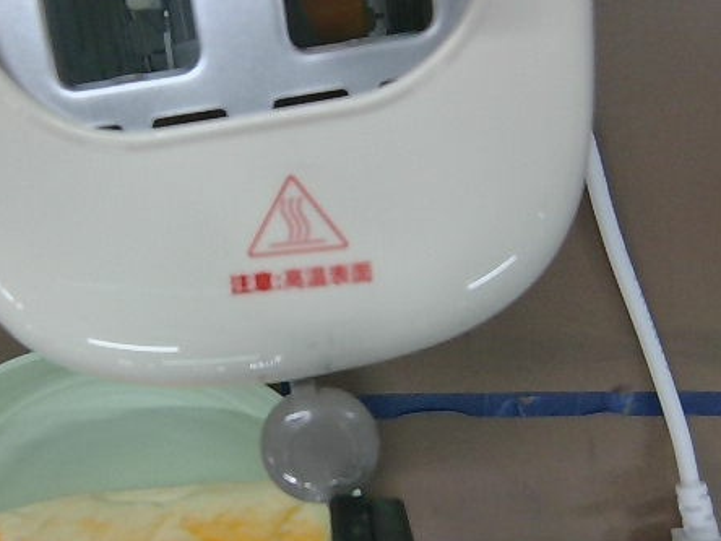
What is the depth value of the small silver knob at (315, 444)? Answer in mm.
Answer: about 153 millimetres
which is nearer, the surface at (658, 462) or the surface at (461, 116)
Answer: the surface at (461, 116)
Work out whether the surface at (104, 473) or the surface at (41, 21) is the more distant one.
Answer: the surface at (104, 473)
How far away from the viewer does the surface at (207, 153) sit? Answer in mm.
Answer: about 128 millimetres
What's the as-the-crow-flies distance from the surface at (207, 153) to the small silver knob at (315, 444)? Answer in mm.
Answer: about 63 millimetres
